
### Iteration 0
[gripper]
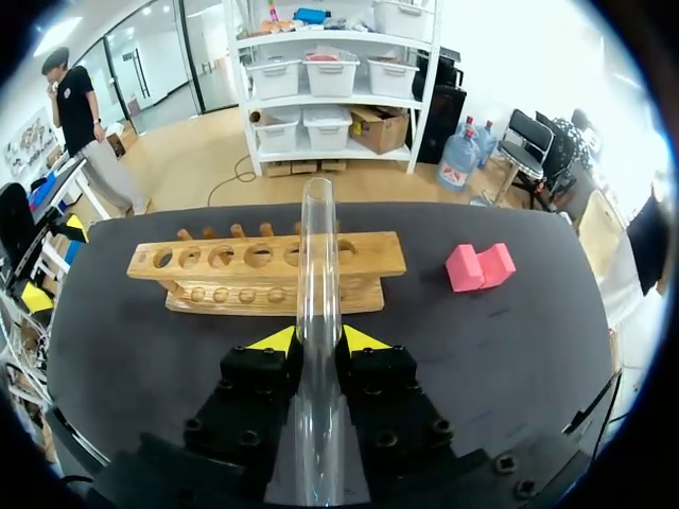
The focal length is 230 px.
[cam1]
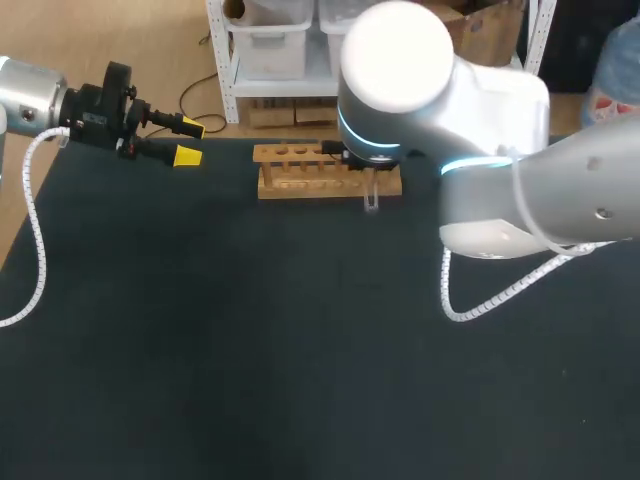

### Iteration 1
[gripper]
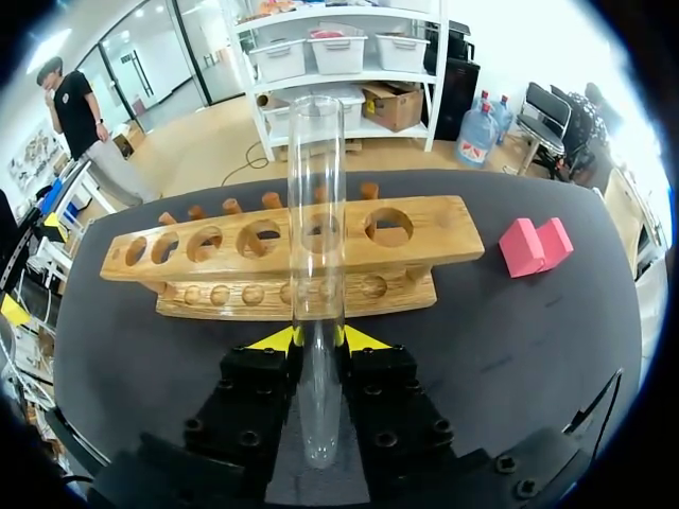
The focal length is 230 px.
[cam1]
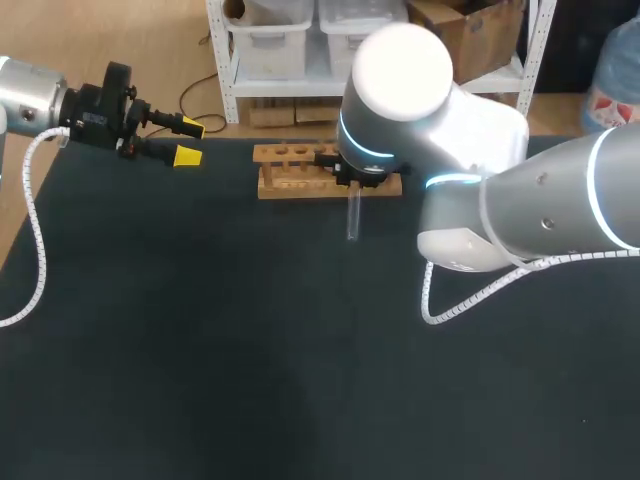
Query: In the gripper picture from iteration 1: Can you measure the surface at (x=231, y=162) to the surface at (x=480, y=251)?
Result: Approximately 1.834 m
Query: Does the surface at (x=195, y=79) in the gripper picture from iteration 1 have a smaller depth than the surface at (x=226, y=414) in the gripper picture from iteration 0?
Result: No
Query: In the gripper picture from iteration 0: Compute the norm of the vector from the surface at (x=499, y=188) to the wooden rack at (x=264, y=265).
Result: Approximately 2.201 m
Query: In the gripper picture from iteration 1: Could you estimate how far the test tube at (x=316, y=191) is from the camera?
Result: Approximately 0.085 m
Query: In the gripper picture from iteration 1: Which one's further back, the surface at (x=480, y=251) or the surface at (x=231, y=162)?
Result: The surface at (x=231, y=162)
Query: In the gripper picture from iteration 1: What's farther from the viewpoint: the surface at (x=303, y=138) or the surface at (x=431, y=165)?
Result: The surface at (x=431, y=165)
